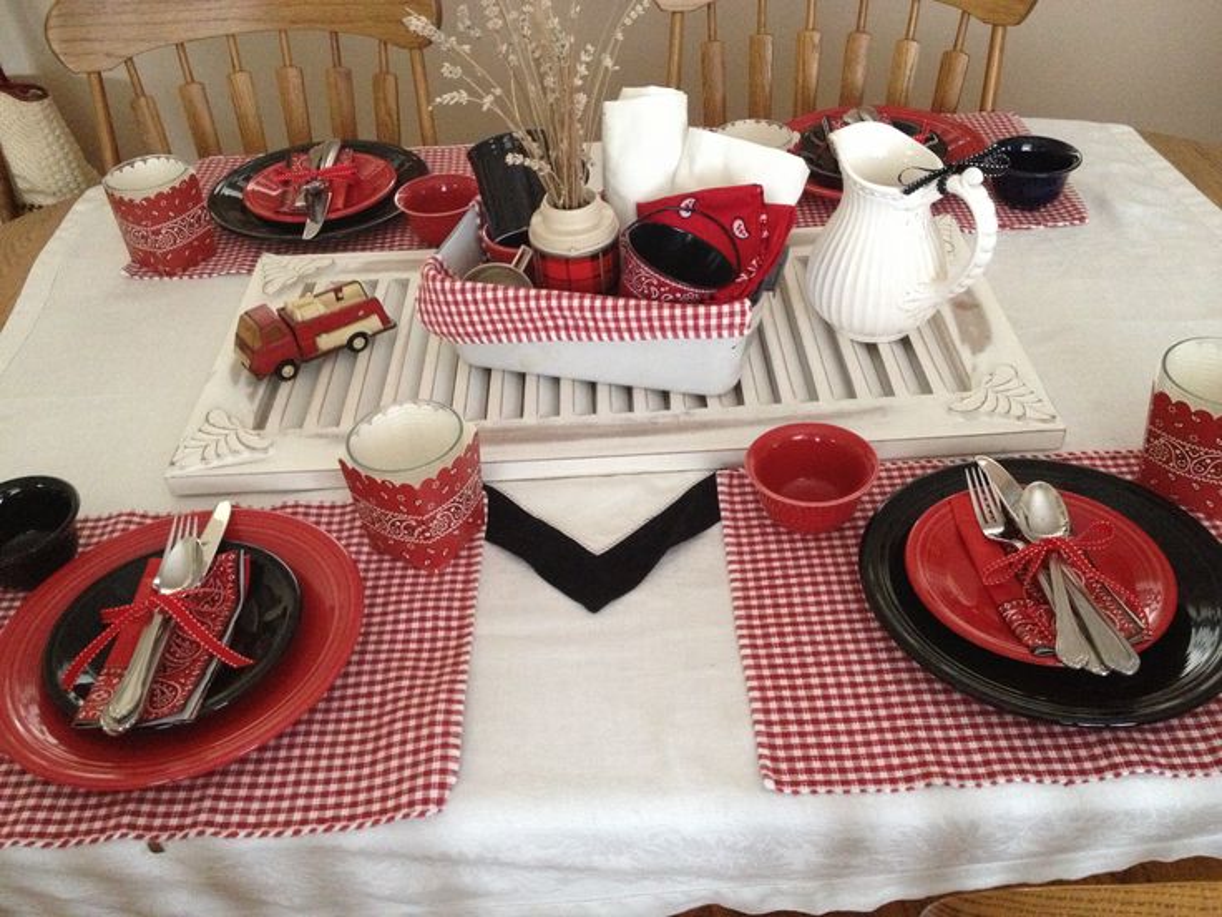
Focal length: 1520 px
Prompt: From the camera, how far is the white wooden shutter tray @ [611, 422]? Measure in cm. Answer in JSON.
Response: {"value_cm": 122.7}

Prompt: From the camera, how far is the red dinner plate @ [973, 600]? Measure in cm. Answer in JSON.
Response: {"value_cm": 104.5}

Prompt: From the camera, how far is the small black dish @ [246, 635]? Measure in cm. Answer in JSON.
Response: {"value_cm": 105.1}

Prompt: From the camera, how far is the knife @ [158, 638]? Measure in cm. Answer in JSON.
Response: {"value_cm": 102.2}

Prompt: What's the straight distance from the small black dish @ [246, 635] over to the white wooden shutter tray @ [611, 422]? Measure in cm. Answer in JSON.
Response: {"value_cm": 34.3}

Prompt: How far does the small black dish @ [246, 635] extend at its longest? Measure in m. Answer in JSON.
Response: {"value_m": 0.179}

